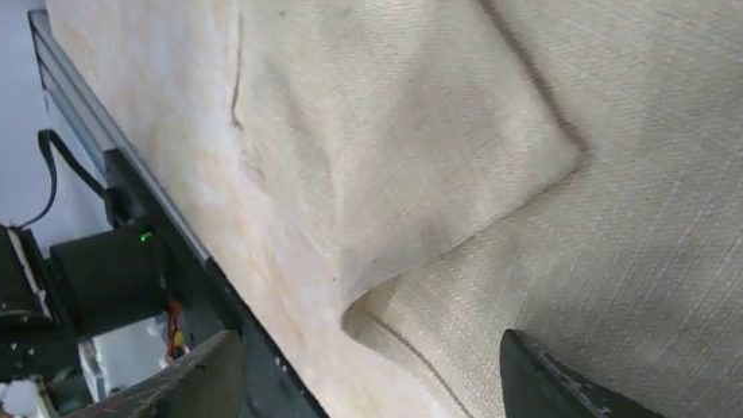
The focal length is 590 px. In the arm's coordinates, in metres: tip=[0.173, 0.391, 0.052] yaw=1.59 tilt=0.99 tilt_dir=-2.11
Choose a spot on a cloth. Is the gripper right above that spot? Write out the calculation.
Cloth: pixel (726, 264)
Spot straight below the gripper: (464, 305)
Offset right in the picture ≈ 0.066 m
Offset up in the picture ≈ 0.037 m
Picture right, in the arm's axes = (cos(yaw), sin(yaw)) = (cos(1.59), sin(1.59)) = (-0.019, 1.000)
Picture up, in the arm's axes = (-sin(yaw), cos(yaw)) = (-1.000, -0.019)
Move = offset right * picture right + offset up * picture up = 0.066 * (-0.019, 1.000) + 0.037 * (-1.000, -0.019) = (-0.038, 0.065) m
Goal = tip + move = (0.173, 0.391) + (-0.038, 0.065) = (0.135, 0.456) m
Length of the move = sqrt((-0.038)^2 + 0.065^2) = 0.075 m
Lined up (within 0.02 m)? 0.075 >= 0.02, so no
